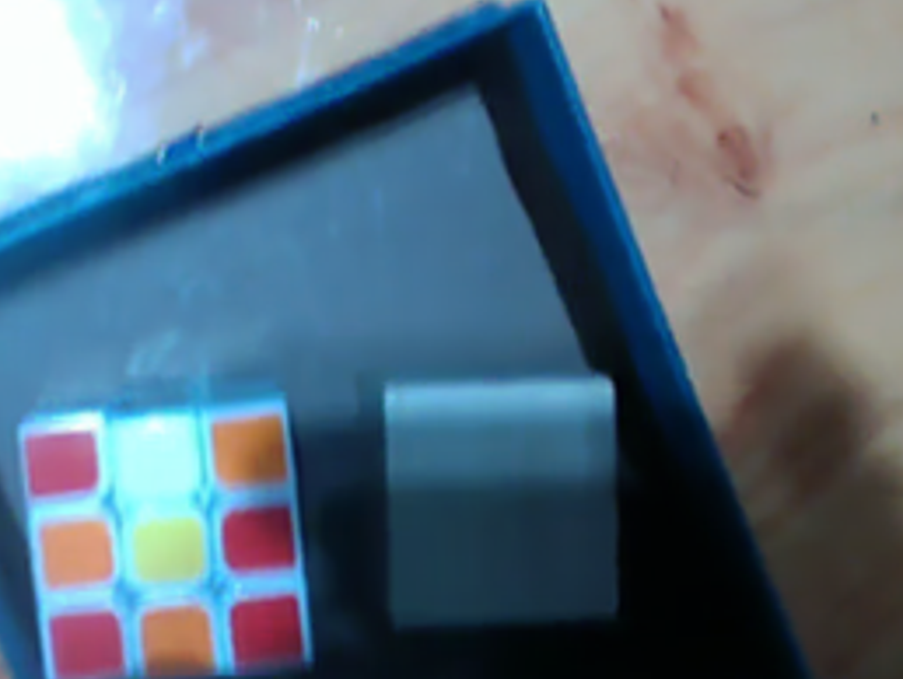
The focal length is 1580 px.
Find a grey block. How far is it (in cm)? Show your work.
Location: (505, 502)
Edges: (498, 382), (506, 623)
Apparent size = √((506 - 498)² + (623 - 382)²) = 241 px
Real size ≈ 5.1 cm
Depth = focal length × real size / apparent size = 1580 × 5.1 / 241 = 33.4 cm
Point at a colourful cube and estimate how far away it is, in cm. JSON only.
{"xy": [159, 547], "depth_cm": 32.2}
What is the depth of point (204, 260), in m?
0.378
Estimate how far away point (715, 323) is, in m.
0.393
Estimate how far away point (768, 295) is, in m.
0.393
